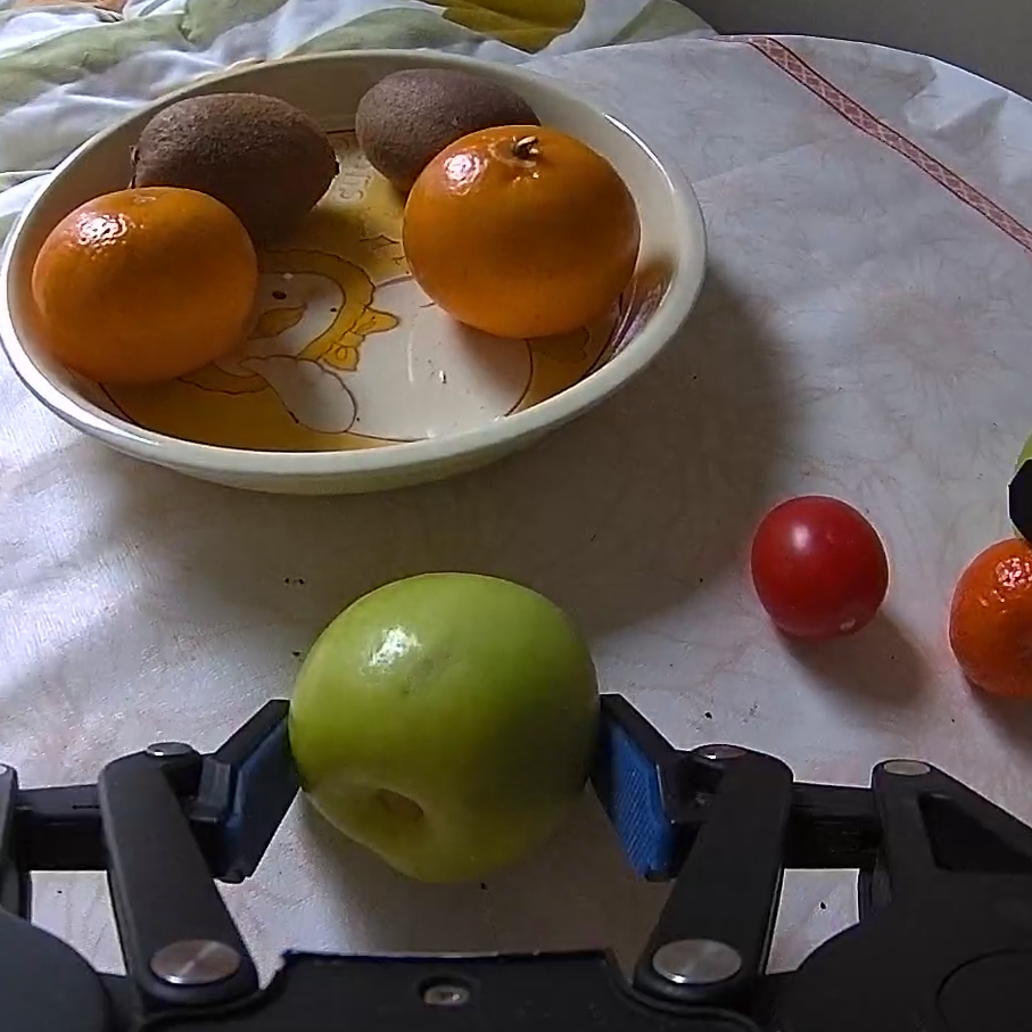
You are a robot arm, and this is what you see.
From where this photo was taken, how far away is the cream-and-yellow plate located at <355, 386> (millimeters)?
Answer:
About 221 mm.
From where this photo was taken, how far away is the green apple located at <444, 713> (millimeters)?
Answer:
About 120 mm.
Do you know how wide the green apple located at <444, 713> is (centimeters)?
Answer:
About 5 cm.
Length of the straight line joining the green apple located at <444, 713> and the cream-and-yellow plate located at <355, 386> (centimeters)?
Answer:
About 12 cm.
